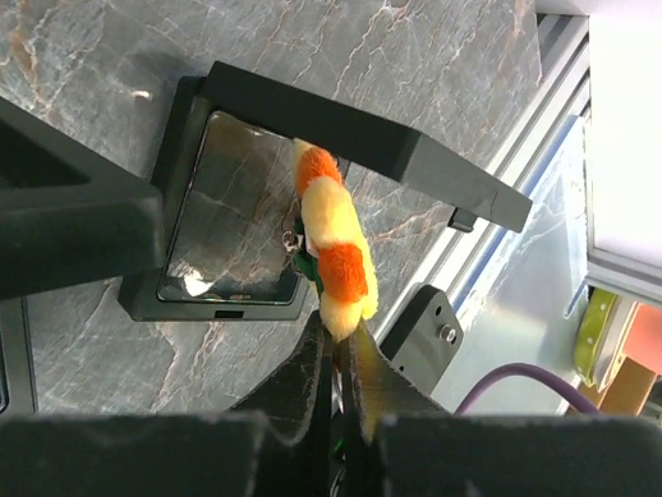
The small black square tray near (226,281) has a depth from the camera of 16.7 cm.
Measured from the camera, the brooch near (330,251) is 11.7 cm away.
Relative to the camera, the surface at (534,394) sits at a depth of 54.2 cm.
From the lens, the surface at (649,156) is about 38.6 cm away.
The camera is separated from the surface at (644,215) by 44.6 cm.
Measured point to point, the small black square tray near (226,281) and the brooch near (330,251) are 6.2 cm apart.
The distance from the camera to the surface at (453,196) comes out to 10.5 cm.
